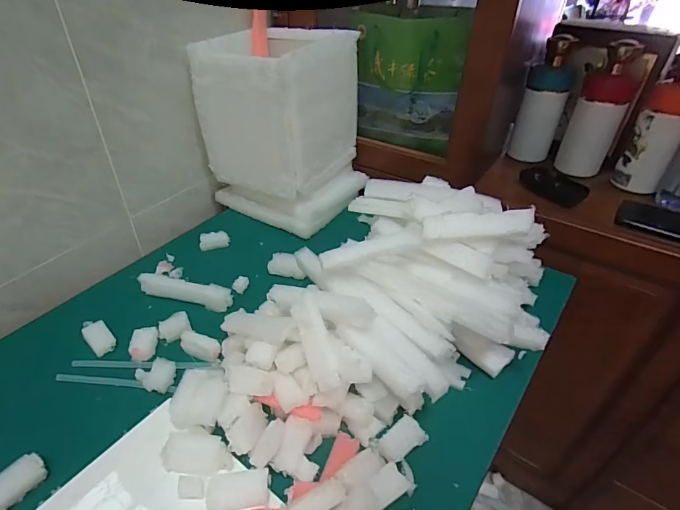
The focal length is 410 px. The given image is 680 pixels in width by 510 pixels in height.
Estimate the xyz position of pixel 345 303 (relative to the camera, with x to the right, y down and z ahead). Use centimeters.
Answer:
(0.4, 5.2, 44.5)

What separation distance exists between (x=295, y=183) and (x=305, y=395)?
0.375m

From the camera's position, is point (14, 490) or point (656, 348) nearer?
point (14, 490)

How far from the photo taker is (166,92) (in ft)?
2.188

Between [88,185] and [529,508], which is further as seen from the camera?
[529,508]

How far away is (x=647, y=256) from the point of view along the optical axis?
2.285 ft

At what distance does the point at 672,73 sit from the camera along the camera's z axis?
0.669 metres

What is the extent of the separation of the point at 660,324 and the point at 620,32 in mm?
466

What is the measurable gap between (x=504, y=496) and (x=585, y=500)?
0.176 meters

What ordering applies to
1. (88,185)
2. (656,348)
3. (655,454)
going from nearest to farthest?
1. (88,185)
2. (656,348)
3. (655,454)

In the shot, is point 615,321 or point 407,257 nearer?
point 407,257

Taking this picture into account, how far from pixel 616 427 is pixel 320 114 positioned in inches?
32.95

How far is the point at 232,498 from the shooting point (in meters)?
0.382

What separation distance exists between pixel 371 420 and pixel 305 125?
442 mm

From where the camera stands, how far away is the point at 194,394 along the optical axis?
0.434 meters

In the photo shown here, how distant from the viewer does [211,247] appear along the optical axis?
0.704 metres

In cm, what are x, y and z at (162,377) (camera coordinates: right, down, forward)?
(-21.8, 15.0, 48.6)

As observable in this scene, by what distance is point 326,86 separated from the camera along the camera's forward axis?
25.98 inches

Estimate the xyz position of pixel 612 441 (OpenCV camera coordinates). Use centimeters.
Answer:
(55.3, 38.3, 90.5)

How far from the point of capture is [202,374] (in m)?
0.442

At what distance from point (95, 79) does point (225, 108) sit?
0.195 metres

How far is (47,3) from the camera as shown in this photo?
47.2cm

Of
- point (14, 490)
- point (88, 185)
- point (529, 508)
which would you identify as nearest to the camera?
point (14, 490)
